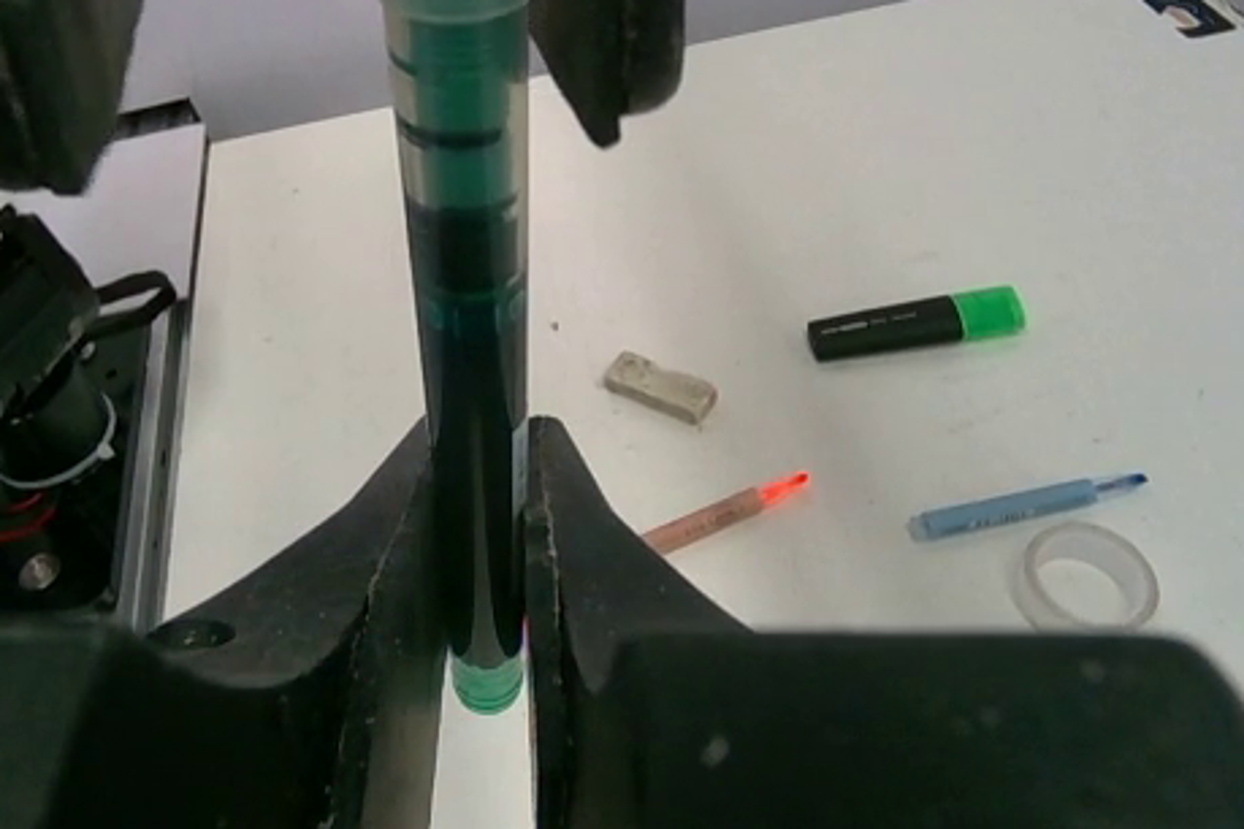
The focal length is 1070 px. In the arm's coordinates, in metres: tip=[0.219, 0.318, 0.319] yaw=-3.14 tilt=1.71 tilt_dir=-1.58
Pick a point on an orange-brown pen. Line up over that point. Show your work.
Orange-brown pen: at (695, 532)
Spot straight below the gripper: below the picture
Offset right in the picture: about 0.045 m
Offset up in the picture: about 0.189 m
Picture right, in the arm's axes = (cos(yaw), sin(yaw)) = (cos(-3.14), sin(-3.14)) = (-1.000, -0.002)
Picture up, in the arm's axes = (-sin(yaw), cos(yaw)) = (0.002, -1.000)
Move = offset right * picture right + offset up * picture up = 0.045 * (-1.000, -0.002) + 0.189 * (0.002, -1.000) = (-0.045, -0.189) m
Goal = tip + move = (0.219, 0.318) + (-0.045, -0.189) = (0.174, 0.129) m
Distance to move = sqrt((-0.045)^2 + (-0.189)^2) = 0.194 m
Lined up before the move (within 0.02 m)? 0.194 >= 0.02, so no
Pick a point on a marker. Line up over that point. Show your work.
Marker: at (974, 315)
Spot straight below the gripper: below the picture
Offset right in the picture: about 0.195 m
Offset up in the picture: about 0.297 m
Picture right, in the arm's axes = (cos(yaw), sin(yaw)) = (cos(-3.14), sin(-3.14)) = (-1.000, -0.002)
Picture up, in the arm's axes = (-sin(yaw), cos(yaw)) = (0.002, -1.000)
Move = offset right * picture right + offset up * picture up = 0.195 * (-1.000, -0.002) + 0.297 * (0.002, -1.000) = (-0.194, -0.297) m
Goal = tip + move = (0.219, 0.318) + (-0.194, -0.297) = (0.025, 0.021) m
Distance to move = sqrt((-0.194)^2 + (-0.297)^2) = 0.355 m
Lined up before the move (within 0.02 m)? 0.355 >= 0.02, so no
